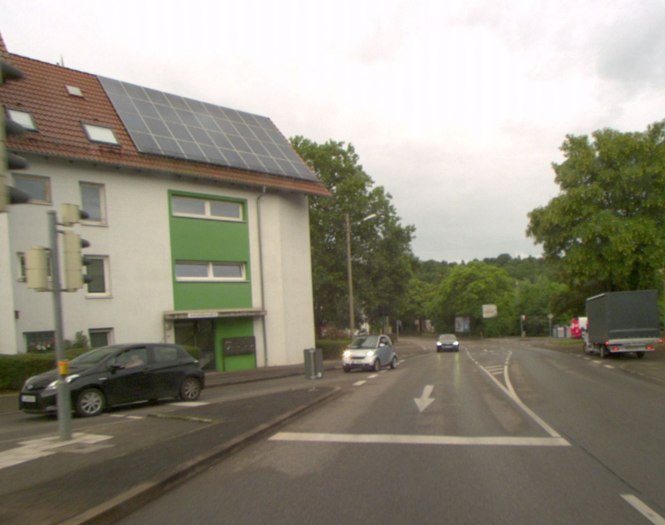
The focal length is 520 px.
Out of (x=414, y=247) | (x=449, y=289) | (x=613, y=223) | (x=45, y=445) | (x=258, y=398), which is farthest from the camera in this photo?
(x=449, y=289)

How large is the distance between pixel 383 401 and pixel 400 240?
3153 centimetres

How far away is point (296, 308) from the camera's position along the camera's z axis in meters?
26.2

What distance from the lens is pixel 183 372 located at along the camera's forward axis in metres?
12.5

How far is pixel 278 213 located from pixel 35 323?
37.1ft

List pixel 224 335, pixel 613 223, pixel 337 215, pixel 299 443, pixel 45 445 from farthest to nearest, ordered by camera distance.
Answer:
pixel 337 215 → pixel 613 223 → pixel 224 335 → pixel 45 445 → pixel 299 443

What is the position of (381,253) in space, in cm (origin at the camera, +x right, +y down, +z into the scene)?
(386, -56, 4100)

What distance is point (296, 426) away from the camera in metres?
8.67

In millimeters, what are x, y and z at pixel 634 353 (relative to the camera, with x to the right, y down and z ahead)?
(16765, 5048, 27436)

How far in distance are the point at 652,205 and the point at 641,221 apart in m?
0.98

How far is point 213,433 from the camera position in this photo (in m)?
7.81

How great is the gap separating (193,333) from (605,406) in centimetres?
1933

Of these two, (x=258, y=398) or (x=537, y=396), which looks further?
(x=258, y=398)

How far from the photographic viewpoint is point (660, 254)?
2748cm

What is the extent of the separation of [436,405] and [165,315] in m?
14.2

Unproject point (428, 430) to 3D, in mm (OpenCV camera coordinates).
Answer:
(1557, 2739, 8134)

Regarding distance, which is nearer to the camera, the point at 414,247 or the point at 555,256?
the point at 555,256

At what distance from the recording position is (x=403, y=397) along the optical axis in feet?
40.6

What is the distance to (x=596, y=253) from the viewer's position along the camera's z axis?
30.2 metres

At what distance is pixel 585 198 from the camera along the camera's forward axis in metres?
30.3

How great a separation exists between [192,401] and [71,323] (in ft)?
30.6

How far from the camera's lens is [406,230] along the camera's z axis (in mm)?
42128
